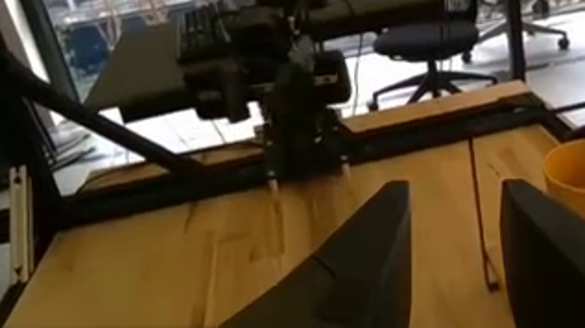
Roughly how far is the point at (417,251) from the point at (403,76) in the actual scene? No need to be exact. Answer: About 2557 millimeters.
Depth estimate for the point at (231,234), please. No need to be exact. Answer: About 816 millimeters.
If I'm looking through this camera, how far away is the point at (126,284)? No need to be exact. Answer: About 776 millimeters.
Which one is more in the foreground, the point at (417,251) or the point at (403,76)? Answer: The point at (417,251).
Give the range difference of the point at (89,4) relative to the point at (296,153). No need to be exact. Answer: About 2900 millimeters.
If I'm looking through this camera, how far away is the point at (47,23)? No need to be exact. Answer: About 3848 millimeters.
